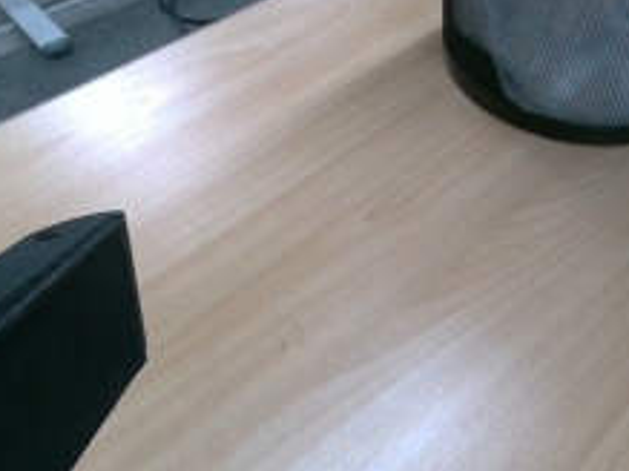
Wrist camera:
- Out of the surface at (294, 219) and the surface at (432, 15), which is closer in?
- The surface at (294, 219)
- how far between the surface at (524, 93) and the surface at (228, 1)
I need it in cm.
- 149.1 centimeters
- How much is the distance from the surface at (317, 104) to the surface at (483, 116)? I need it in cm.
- 10.7 centimeters
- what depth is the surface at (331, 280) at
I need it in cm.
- 31.8 centimeters
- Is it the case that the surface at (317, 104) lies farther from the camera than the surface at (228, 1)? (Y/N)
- N
